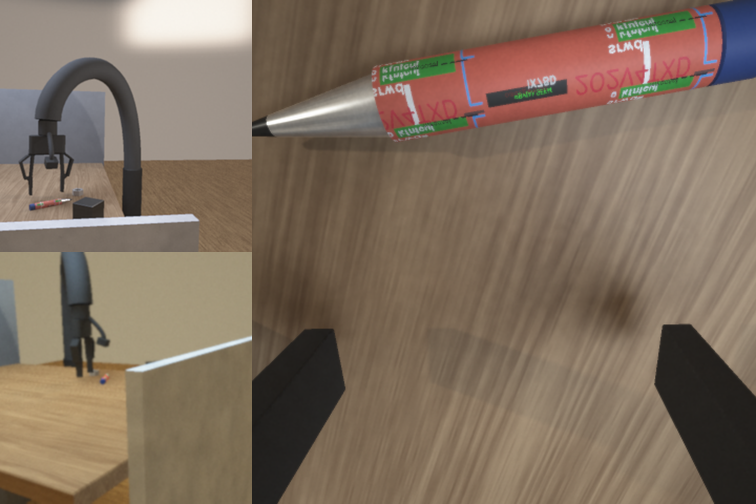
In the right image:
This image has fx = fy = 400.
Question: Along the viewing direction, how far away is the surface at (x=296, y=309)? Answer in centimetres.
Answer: 13 centimetres.

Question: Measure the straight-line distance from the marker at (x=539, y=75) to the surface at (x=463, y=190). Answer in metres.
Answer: 0.04 metres.

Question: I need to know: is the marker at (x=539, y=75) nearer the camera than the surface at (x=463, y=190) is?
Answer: Yes.

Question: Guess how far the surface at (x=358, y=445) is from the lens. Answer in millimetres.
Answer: 144 millimetres.

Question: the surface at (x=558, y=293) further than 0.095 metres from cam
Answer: Yes.

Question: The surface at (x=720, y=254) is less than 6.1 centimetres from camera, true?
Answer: No.

